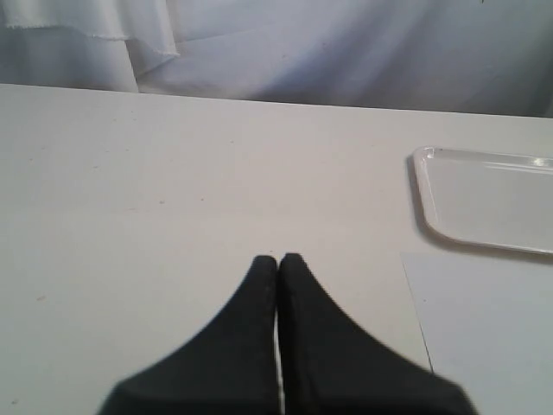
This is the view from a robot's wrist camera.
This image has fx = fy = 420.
Measured sideways from the fingers, the position of the tray at (423, 194) is 6.5 inches to the right.
Measured sideways from the fingers, the position of the paper at (487, 328) is 6.4 inches to the right.
The paper at (487, 328) has a depth from the camera of 13.0 inches.
The approach depth from the fingertips to the tray at (423, 194) is about 13.5 inches.
In the gripper frame, the vertical correction needed to align with the paper at (487, 328) is 5.7 inches down.
